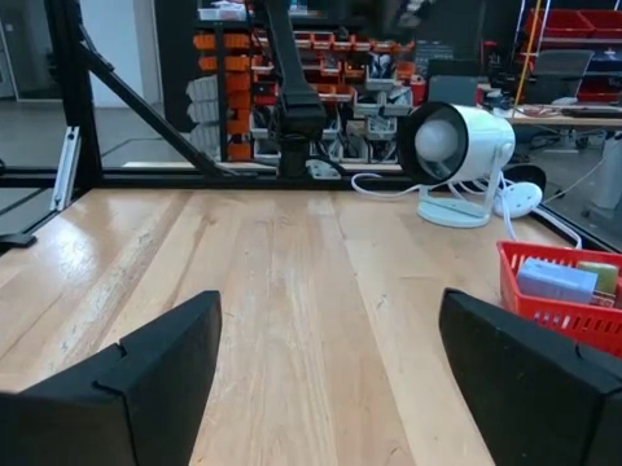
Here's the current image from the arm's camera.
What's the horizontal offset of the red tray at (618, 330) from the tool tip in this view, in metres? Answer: I'd say 0.234m to the right.
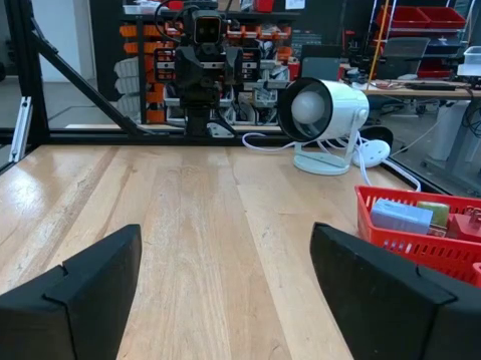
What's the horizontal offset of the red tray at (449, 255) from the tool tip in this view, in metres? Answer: I'd say 0.234m to the right.
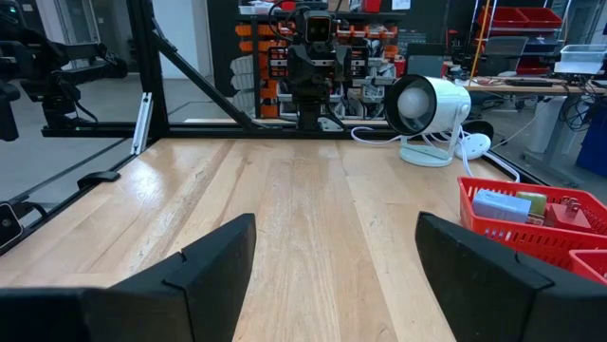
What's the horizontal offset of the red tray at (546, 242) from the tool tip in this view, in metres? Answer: I'd say 0.234m to the right.
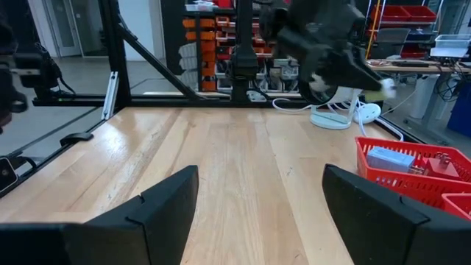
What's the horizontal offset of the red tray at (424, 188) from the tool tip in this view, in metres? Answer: I'd say 0.234m to the right.
